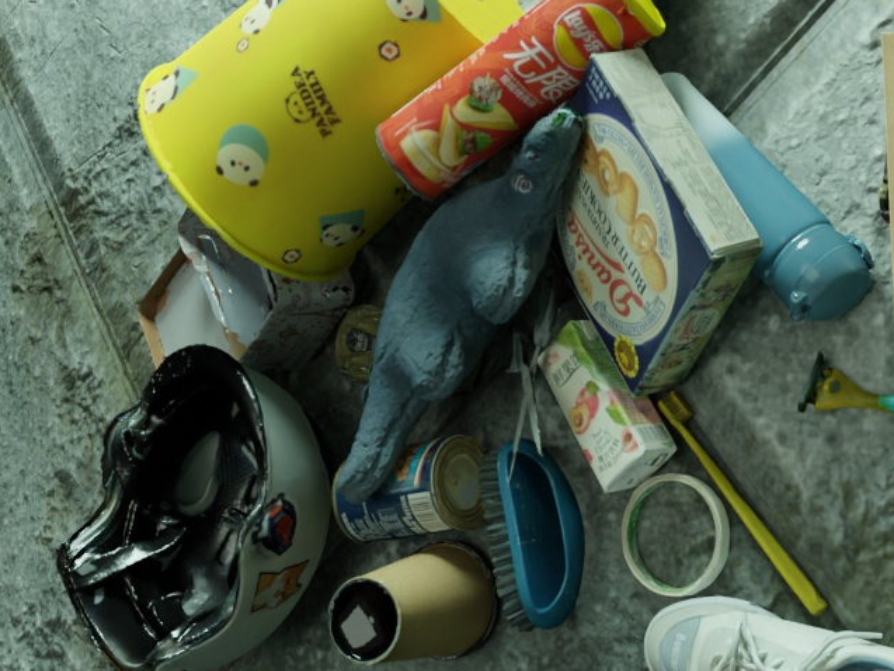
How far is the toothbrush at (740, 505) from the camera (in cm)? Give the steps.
Edge pixels: (662, 394), (824, 613)
Actual size across the line of sight ≈ 19.0 cm
Size in pixels = √((824 - 662)² + (613 - 394)²) = 272 px
Focal length ≈ 1290 px
Depth = focal length × actual size / size in pixels = 1290 × 19.0 / 272 = 90.1 cm
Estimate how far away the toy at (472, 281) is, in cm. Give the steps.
Edge pixels: (572, 161), (335, 478)
Actual size across the line of sight ≈ 30.2 cm
Size in pixels = √((572 - 335)² + (478 - 161)²) = 396 px
Depth = focal length × actual size / size in pixels = 1290 × 30.2 / 396 = 98.4 cm
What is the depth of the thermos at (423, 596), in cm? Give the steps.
Edge pixels: (330, 604), (498, 603)
Actual size across the line of sight ≈ 12.8 cm
Size in pixels = √((498 - 330)² + (604 - 603)²) = 168 px
Depth = focal length × actual size / size in pixels = 1290 × 12.8 / 168 = 98.3 cm
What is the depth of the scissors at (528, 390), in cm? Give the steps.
Edge pixels: (553, 283), (537, 454)
Actual size across the line of sight ≈ 12.8 cm
Size in pixels = √((553 - 537)² + (454 - 283)²) = 172 px
Depth = focal length × actual size / size in pixels = 1290 × 12.8 / 172 = 96.0 cm
